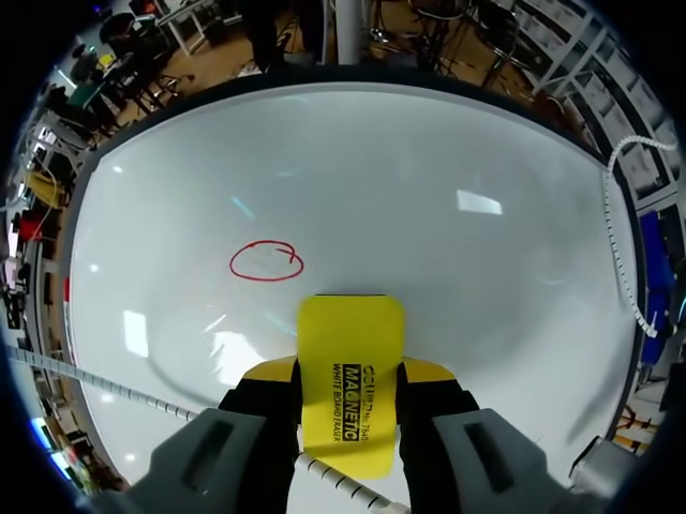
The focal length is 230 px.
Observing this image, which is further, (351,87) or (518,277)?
(351,87)

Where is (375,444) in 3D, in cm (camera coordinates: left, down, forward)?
(-1.3, 8.8, 8.2)

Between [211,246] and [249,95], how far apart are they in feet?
0.482

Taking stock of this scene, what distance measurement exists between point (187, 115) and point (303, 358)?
0.259 metres

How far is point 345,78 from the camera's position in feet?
0.505

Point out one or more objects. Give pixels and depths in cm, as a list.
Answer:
- red circle [265, 261]: 13.0 cm
- yellow eraser [349, 364]: 8.9 cm

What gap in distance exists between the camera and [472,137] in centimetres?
14.3

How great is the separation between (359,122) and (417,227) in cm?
9.0

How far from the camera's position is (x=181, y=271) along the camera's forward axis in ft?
0.427

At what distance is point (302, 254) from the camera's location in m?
0.131

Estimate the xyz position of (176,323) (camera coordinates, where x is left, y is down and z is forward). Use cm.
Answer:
(12.5, 4.5, 12.4)

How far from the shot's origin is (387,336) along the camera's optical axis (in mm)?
91

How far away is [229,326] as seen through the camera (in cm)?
12.4

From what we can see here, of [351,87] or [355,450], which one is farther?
[351,87]

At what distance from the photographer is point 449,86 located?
0.154 metres

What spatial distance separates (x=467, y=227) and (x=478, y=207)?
0.019 m

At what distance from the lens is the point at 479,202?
5.30 inches
